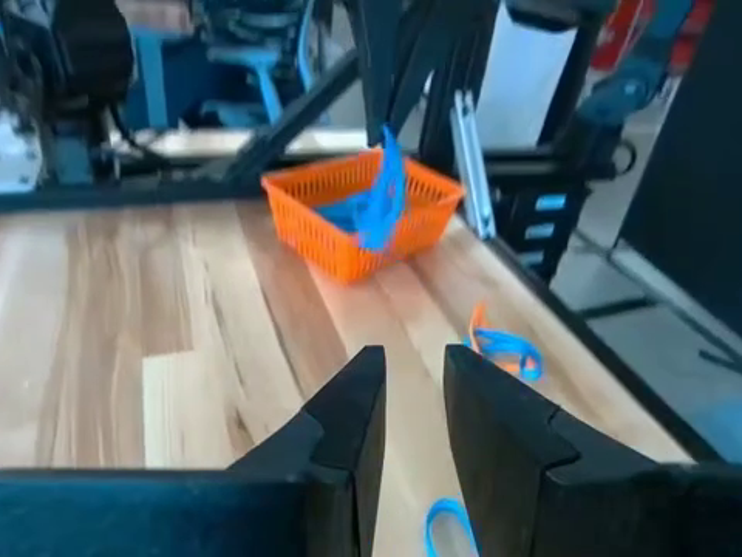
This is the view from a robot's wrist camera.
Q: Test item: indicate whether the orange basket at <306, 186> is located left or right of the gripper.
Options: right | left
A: left
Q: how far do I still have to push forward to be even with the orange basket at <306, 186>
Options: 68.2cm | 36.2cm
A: 36.2cm
